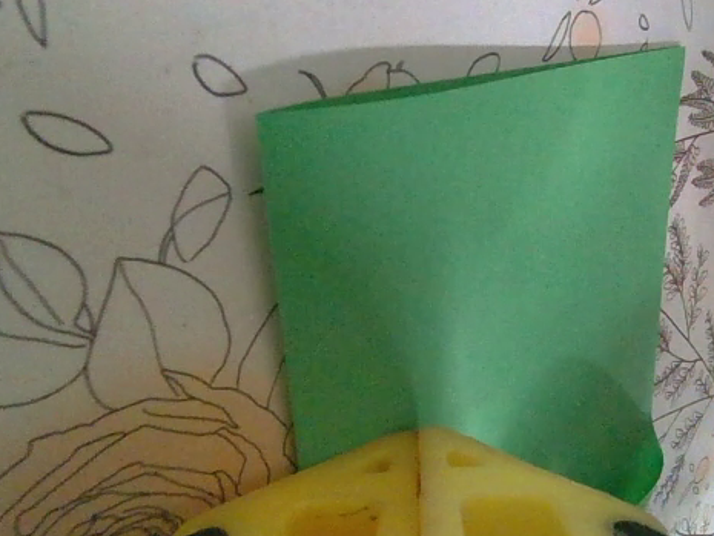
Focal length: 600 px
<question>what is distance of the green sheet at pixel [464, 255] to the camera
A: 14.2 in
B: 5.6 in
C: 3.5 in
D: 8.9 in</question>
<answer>C</answer>
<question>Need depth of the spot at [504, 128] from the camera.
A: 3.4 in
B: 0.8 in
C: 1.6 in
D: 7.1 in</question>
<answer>A</answer>
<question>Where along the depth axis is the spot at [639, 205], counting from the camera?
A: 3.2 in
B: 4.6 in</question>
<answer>B</answer>
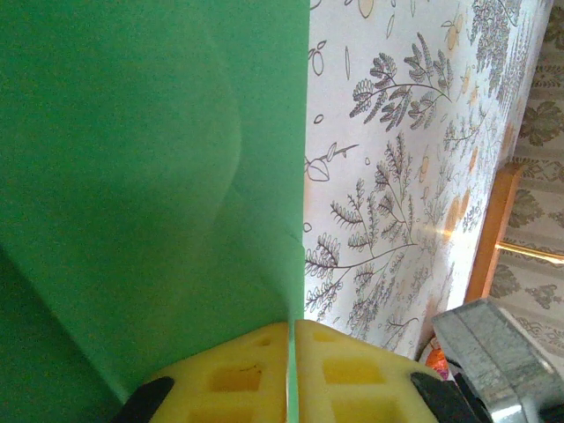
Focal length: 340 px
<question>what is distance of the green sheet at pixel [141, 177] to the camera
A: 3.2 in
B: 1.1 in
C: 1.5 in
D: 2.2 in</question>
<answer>D</answer>
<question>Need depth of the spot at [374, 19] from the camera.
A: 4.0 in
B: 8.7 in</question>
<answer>A</answer>
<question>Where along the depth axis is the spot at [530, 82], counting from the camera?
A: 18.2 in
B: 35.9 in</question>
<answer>A</answer>
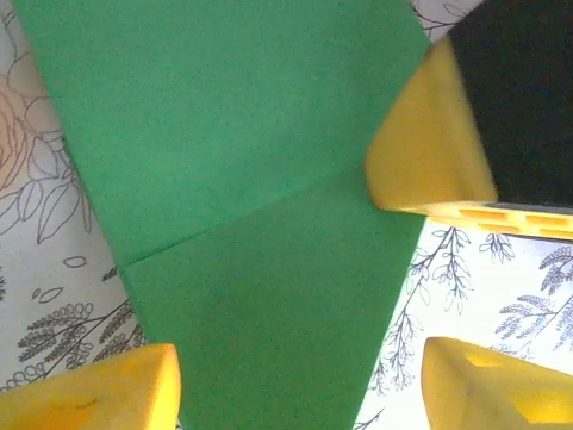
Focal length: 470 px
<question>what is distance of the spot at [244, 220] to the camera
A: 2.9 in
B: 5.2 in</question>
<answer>B</answer>
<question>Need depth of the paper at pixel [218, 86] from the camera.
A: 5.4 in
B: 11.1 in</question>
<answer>A</answer>
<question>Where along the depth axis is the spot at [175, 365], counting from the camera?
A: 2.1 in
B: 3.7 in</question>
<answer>B</answer>
